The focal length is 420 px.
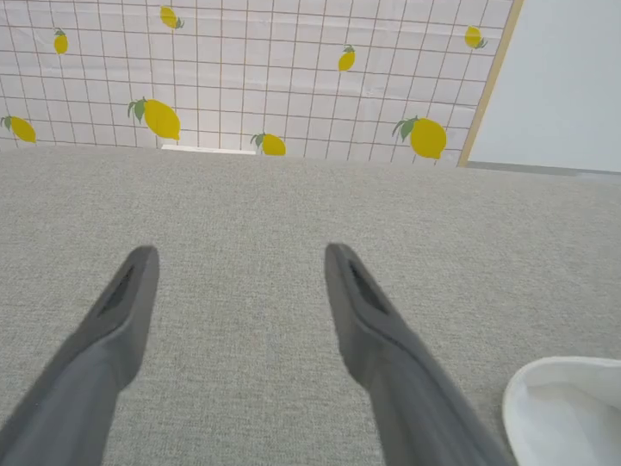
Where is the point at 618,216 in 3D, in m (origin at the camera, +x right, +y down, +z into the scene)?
(0.268, -0.015, 0.421)

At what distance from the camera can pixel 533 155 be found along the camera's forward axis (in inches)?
48.95

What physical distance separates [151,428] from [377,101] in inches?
34.13

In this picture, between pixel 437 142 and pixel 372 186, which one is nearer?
pixel 372 186

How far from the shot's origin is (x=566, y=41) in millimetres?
1074

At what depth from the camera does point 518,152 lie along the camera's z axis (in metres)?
1.23

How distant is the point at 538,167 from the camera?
126.9 cm

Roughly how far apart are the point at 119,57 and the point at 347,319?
92.3cm

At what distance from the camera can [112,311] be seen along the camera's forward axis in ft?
0.26

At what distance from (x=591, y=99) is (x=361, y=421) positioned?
4.057ft

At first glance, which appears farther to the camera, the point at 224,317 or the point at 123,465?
the point at 224,317

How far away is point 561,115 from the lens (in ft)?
3.88

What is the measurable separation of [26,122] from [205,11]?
0.50m

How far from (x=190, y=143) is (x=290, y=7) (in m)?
0.35

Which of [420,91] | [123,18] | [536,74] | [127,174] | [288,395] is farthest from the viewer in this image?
[536,74]

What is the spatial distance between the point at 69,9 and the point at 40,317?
2.630ft

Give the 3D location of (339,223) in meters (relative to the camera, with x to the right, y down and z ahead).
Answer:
(0.021, -0.008, 0.341)

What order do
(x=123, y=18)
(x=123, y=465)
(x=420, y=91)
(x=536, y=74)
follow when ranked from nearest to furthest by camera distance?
(x=123, y=465) → (x=123, y=18) → (x=420, y=91) → (x=536, y=74)

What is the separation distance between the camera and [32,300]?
0.23 meters

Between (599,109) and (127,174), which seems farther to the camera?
(599,109)

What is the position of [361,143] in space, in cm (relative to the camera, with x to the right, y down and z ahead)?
(11.0, -20.4, 99.0)

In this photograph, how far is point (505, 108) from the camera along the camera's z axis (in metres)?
1.16

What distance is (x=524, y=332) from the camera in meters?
0.27
